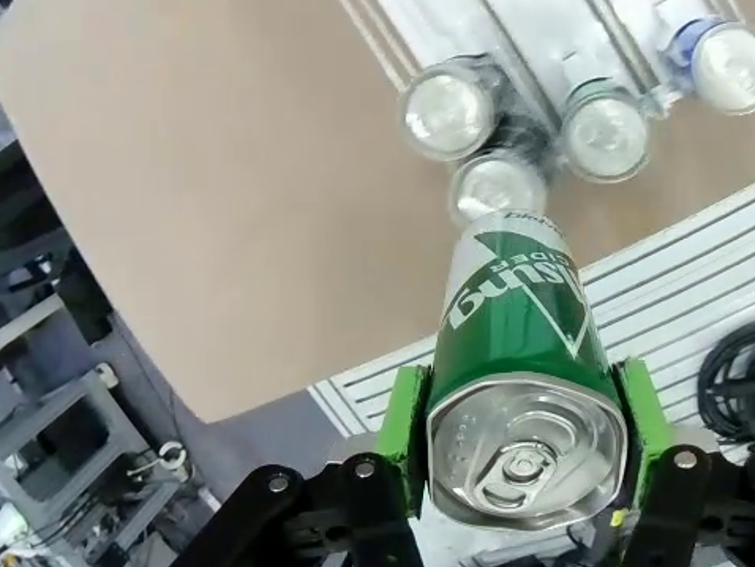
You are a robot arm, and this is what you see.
i wonder if the can seen at <525, 424> is wider than 2 cm
A: No
B: Yes
B
